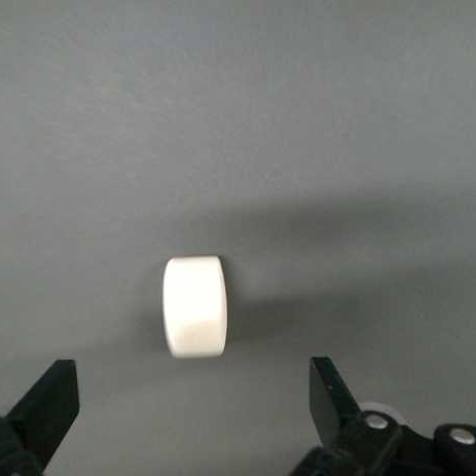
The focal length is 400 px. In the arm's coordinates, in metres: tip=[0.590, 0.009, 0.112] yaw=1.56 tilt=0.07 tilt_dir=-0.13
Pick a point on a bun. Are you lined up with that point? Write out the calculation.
Bun: pixel (195, 305)
Where the gripper would land: (203, 323)
Offset right in the image ≈ -0.004 m
Offset up in the image ≈ 0.011 m
Image right, in the arm's axes = (cos(yaw), sin(yaw)) = (cos(1.56), sin(1.56)) = (0.011, 1.000)
Image up, in the arm's axes = (-sin(yaw), cos(yaw)) = (-1.000, 0.011)
Move = offset right × image right + offset up × image up = -0.004 × (0.011, 1.000) + 0.011 × (-1.000, 0.011) = (-0.011, -0.004) m
Target = tip + move = (0.590, 0.009) + (-0.011, -0.004) = (0.579, 0.005) m
Distance to move = √((-0.011)² + (-0.004)²) = 0.012 m
Lined up (within 0.02 m)? 0.012 < 0.02, so yes
